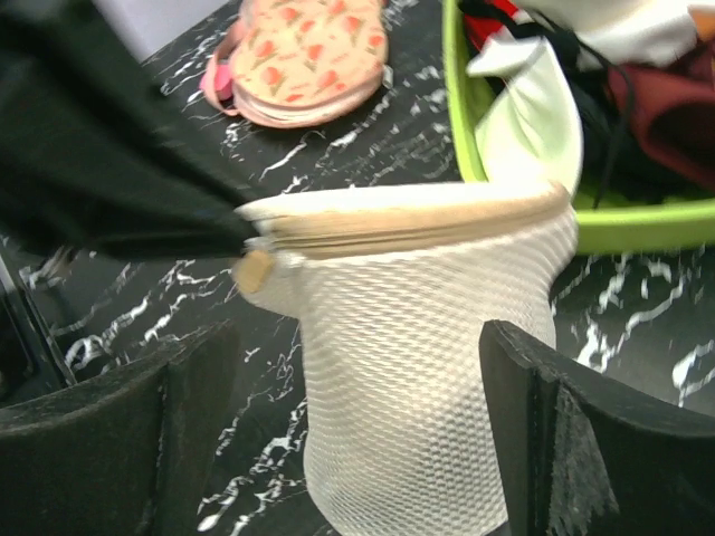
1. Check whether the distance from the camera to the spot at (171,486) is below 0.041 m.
No
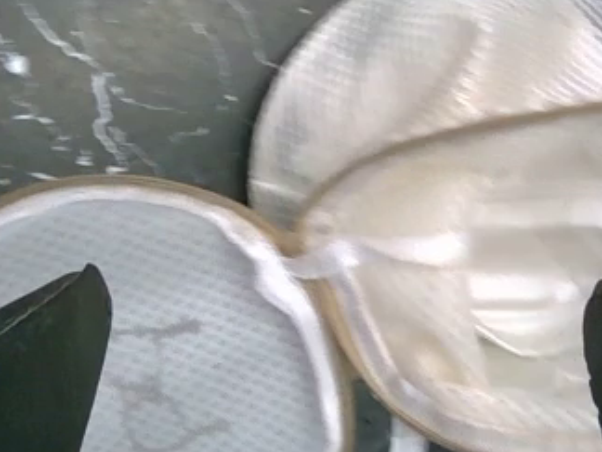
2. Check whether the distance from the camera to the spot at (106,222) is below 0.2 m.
No
